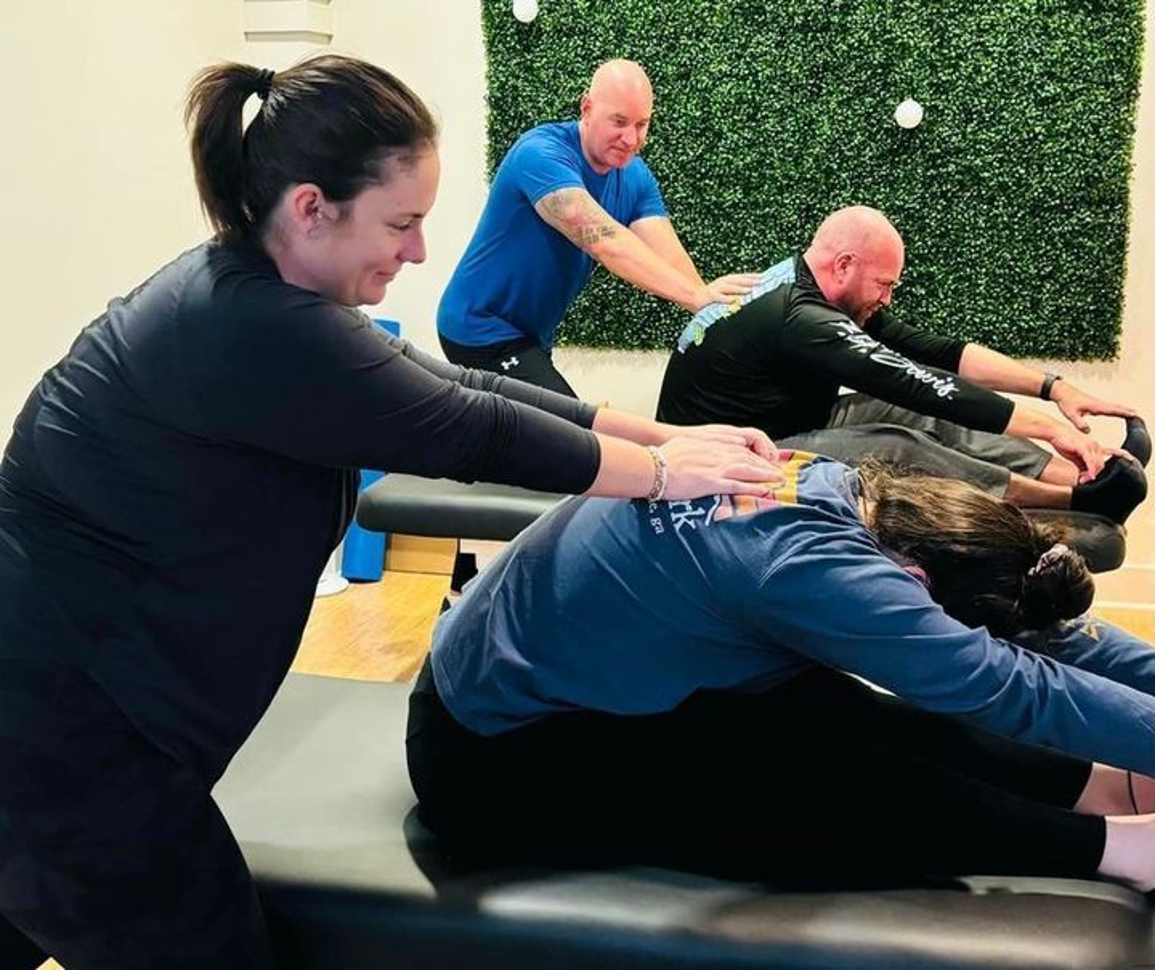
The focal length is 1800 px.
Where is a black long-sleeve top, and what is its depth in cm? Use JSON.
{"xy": [812, 366], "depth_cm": 368.8}
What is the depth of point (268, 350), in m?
2.200
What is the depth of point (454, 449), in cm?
228.2
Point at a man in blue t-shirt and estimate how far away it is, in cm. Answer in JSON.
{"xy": [567, 234], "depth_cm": 390.5}
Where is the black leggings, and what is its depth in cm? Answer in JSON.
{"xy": [759, 788], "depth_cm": 248.7}
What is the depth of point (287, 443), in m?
2.227
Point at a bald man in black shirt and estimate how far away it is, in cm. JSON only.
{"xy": [889, 380], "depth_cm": 362.5}
